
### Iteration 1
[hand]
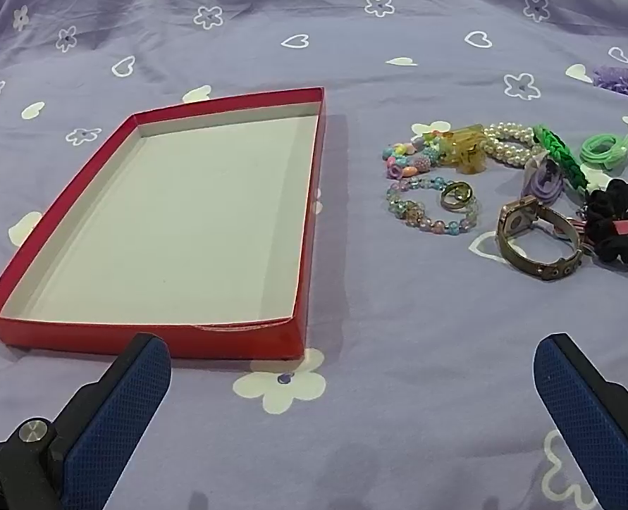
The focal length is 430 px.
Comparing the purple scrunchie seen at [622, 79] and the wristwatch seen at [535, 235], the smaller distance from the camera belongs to the wristwatch.
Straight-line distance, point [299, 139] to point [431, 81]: 16.7 centimetres.
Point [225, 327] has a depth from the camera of 19.3 centimetres.

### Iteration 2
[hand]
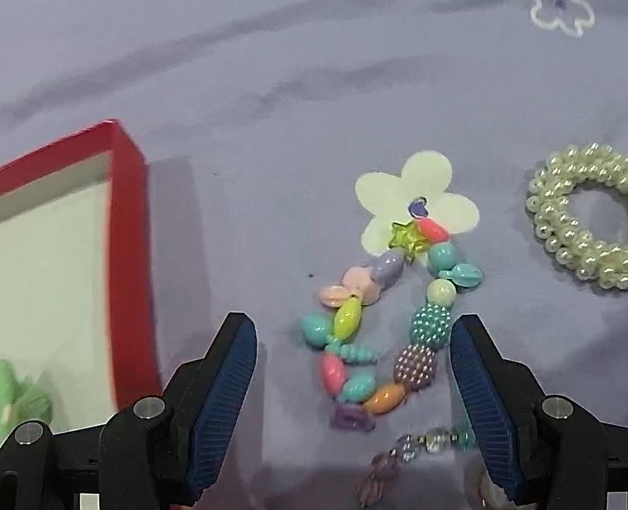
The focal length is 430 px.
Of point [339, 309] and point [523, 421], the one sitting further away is point [339, 309].
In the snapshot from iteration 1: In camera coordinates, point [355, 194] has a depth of 31.1 centimetres.

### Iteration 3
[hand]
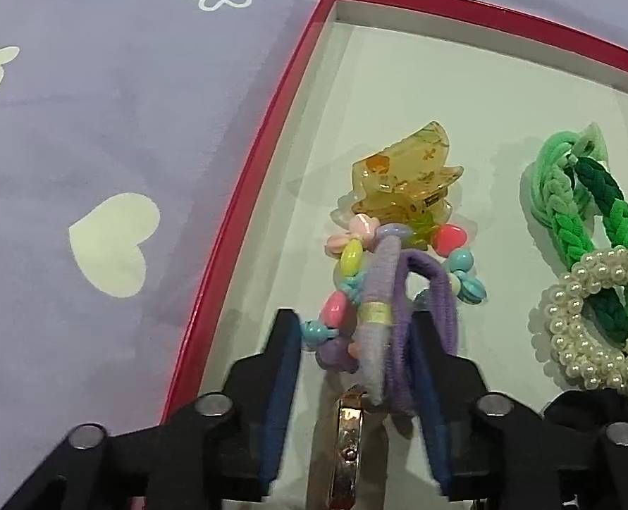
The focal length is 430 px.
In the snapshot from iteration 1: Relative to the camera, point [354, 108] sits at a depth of 40.8 centimetres.
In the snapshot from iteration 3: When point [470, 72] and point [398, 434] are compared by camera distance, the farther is point [470, 72].
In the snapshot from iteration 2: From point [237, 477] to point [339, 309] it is 6.4 centimetres.
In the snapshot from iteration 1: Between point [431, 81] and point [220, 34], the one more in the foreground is point [431, 81].
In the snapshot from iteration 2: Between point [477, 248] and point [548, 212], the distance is 2.8 centimetres.
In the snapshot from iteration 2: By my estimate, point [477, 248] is 14.0 centimetres from the camera.
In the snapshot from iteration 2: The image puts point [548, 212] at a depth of 13.2 centimetres.
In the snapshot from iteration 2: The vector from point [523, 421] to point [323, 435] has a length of 6.8 centimetres.
